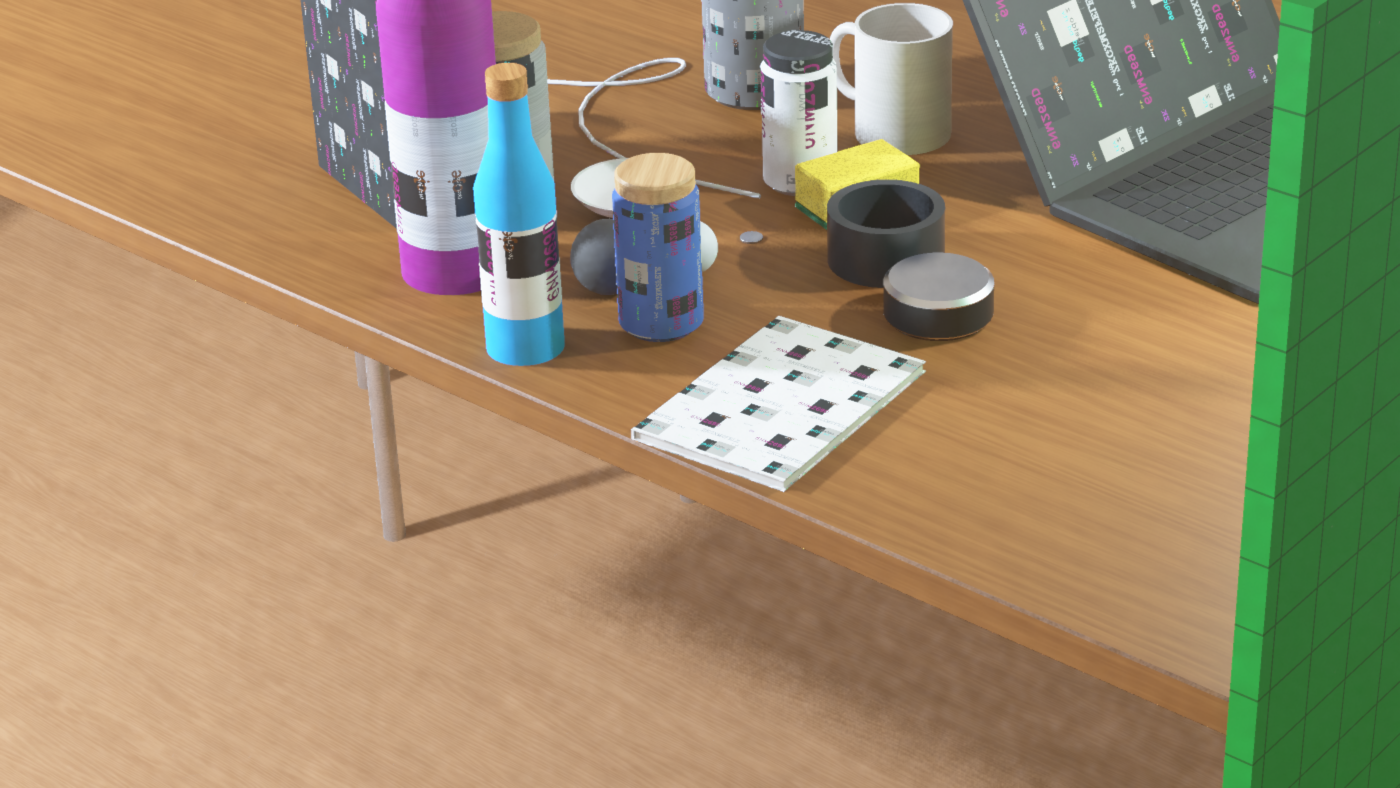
The jar at column 796, row 104 measures 0.2 ft across.
The actual length of the jar at column 796, row 104 is close to 0.4 ft.
The distance between the lens and the laptop is 8.2 ft.
The vector from the jar at column 796, row 104 to the laptop at column 1145, row 121 has a length of 1.0 ft.
